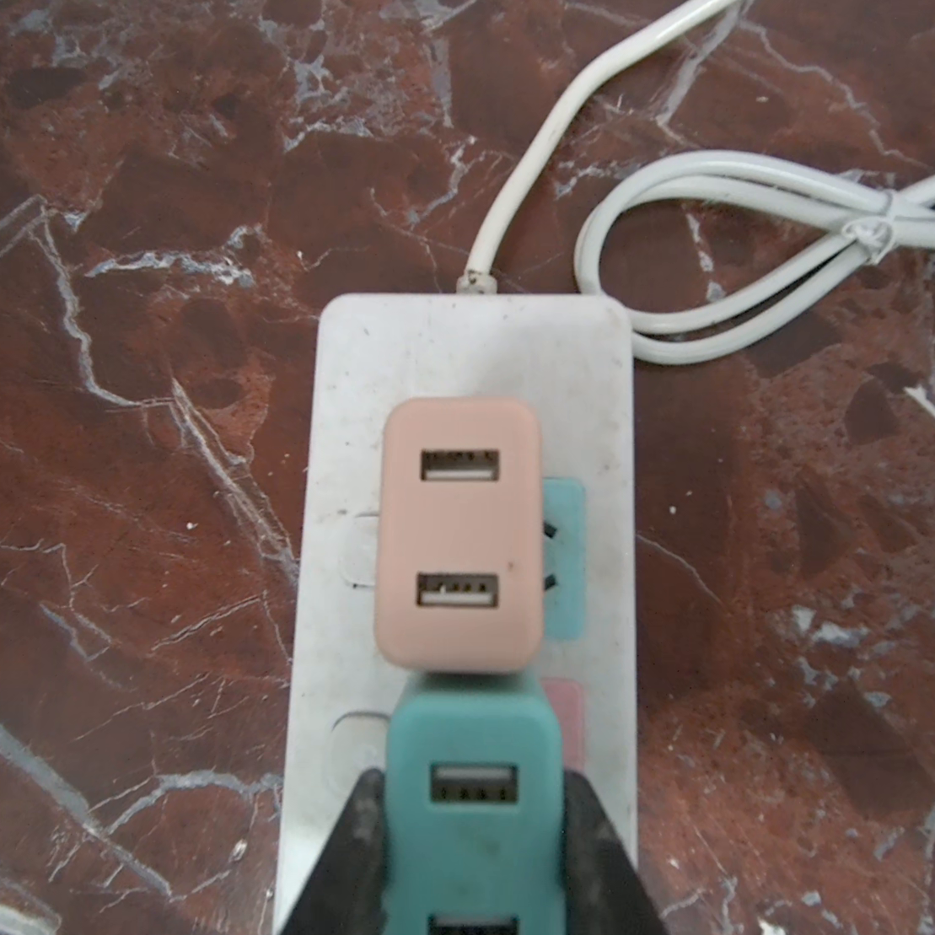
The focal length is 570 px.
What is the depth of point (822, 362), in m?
0.164
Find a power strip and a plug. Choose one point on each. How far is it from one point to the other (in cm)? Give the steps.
Power strip: pixel (545, 351), depth ≈ 13.8 cm
Plug: pixel (461, 474), depth ≈ 9.1 cm
Offset across the image ≈ 3.4 cm
Depth offset = 13.8 - 9.1 = 4.7 cm
Total distance = sqrt(offset across the image^2 + depth offset^2) = sqrt(3.4^2 + 4.7^2) = 5.8 cm
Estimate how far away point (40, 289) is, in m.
0.185
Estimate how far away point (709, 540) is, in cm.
15.9
